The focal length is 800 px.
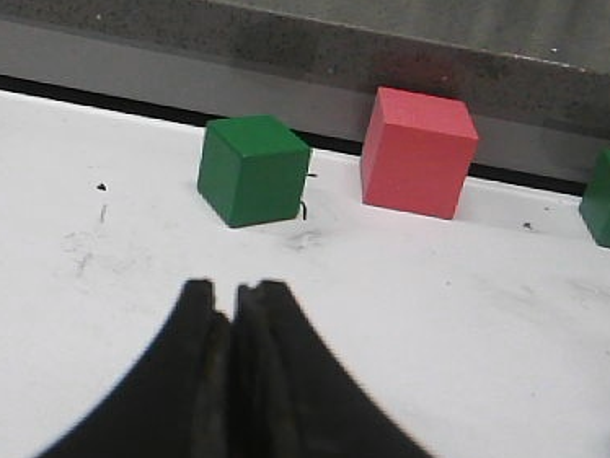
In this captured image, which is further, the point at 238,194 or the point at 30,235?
the point at 238,194

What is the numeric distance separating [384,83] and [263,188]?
14.2 centimetres

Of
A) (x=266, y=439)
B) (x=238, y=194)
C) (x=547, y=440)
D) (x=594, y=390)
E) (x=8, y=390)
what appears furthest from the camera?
(x=238, y=194)

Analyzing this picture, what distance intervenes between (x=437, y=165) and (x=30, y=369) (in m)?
0.28

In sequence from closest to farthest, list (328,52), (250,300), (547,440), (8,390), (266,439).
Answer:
(266,439), (250,300), (8,390), (547,440), (328,52)

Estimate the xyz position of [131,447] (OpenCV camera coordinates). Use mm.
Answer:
(-16, 20, 75)

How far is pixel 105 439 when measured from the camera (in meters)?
0.08

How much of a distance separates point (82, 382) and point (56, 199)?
147 mm

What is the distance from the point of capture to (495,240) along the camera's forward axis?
0.52 metres

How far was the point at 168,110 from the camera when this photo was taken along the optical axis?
574 mm

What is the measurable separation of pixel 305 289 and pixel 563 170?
0.807 feet

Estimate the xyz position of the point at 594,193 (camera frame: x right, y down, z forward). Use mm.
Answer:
(193, -25, 554)

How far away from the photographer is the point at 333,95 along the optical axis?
0.56 m

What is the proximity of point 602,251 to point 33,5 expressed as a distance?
1.357 ft

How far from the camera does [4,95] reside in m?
0.55

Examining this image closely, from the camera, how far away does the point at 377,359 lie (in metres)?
0.40

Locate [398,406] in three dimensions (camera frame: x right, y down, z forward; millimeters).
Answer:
(42, 80, 375)

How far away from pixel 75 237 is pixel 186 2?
0.19m

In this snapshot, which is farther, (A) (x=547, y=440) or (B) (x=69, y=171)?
(B) (x=69, y=171)

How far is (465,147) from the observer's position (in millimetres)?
499

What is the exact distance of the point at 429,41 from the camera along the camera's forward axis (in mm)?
537

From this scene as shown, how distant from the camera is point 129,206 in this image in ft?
1.53

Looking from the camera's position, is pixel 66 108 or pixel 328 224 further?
pixel 66 108
